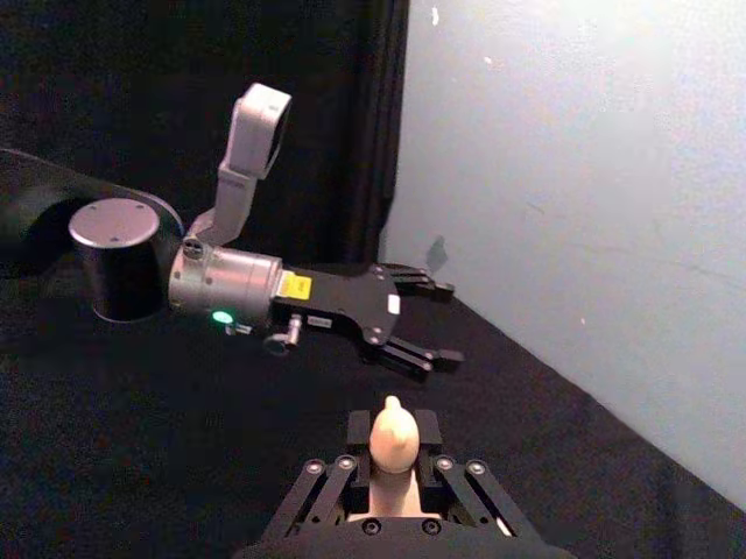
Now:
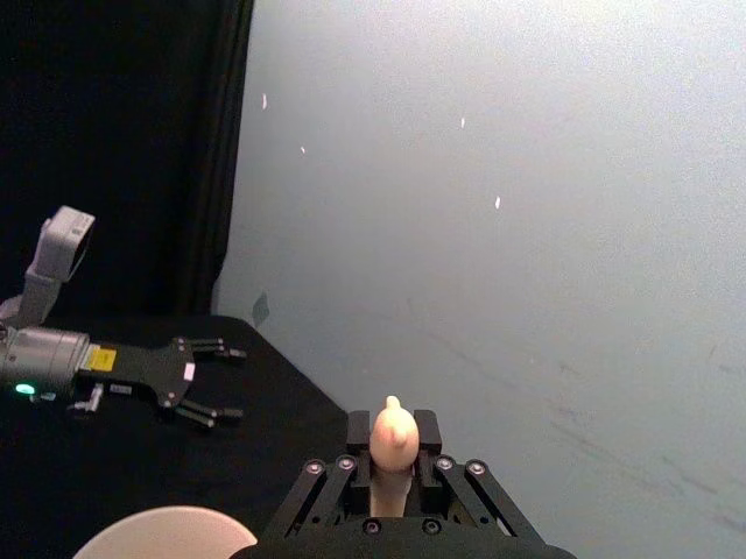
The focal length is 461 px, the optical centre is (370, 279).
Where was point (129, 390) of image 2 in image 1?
[329, 323]
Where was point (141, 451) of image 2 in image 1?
[334, 397]
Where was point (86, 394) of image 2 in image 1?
[283, 325]
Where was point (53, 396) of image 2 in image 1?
[248, 329]
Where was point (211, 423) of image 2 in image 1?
[427, 366]
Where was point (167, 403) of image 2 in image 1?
[373, 339]
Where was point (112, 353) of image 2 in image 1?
[307, 280]
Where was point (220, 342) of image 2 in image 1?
[423, 273]
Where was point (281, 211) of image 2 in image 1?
[460, 139]
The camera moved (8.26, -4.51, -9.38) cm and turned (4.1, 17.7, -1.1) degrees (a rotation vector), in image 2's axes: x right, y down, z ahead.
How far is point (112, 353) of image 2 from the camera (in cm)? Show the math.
Match in image 1: (307, 280)
Lens distortion: small
Without the rotation = (307, 280) rotated by (-4.1, -17.7, 1.1) degrees = (149, 312)
Disparity in y = 312 - 353 = -41 px
Pixels from centre = 312 - 279 = 33 px
Depth = (focal length * move down - pixels from centre * move ahead) / disparity = (461 * (-4.51) - 33 * (-9.38)) / (-41) = (-2079.11 - (-309.54)) / (-41) = -1769.57 / (-41) = 43.2 cm
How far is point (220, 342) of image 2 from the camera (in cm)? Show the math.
Match in image 1: (423, 273)
Lens distortion: small
Without the rotation = (423, 273) rotated by (-4.1, -17.7, 1.1) degrees = (279, 306)
Disparity in x = 279 - 220 = 59 px
Pixels from centre = 279 - 370 = -91 px
Depth = (focal length * move right - pixels from centre * move ahead) / disparity = (461 * 8.26 - (-91) * (-9.38)) / 59 = (3807.86 - 853.58) / 59 = 2954.28 / 59 = 50.1 cm
